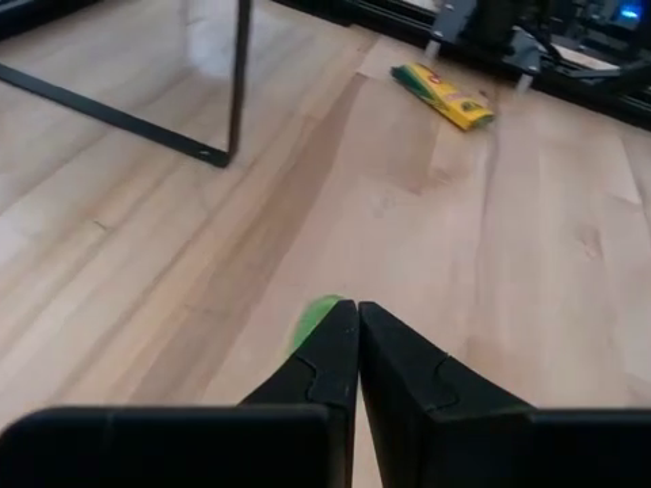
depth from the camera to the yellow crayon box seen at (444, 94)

About 40.6 centimetres

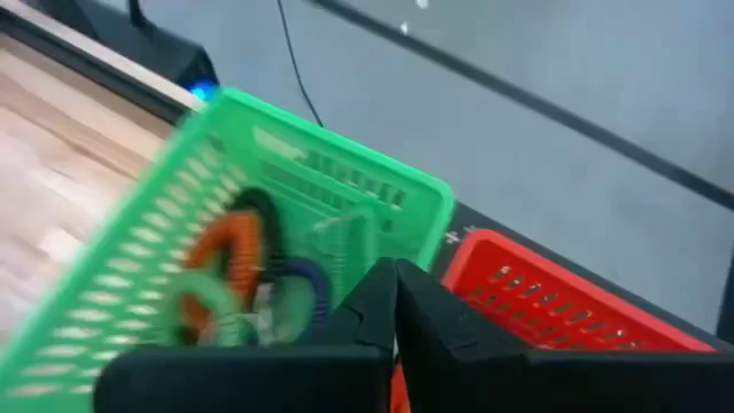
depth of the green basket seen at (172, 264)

About 16.5 centimetres

